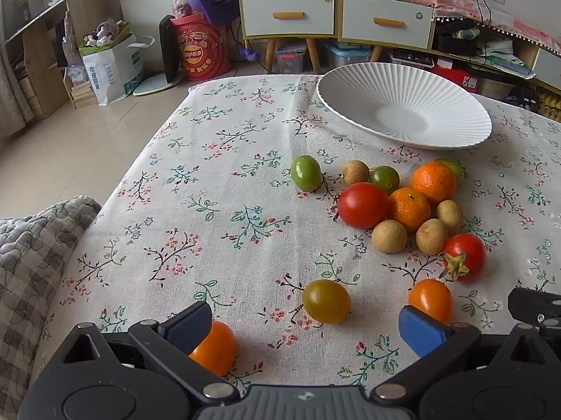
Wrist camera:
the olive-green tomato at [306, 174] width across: 26 mm
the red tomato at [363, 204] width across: 37 mm
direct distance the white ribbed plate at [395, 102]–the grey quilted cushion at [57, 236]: 421 mm
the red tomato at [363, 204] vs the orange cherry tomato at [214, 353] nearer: the orange cherry tomato
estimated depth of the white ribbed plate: 339 mm
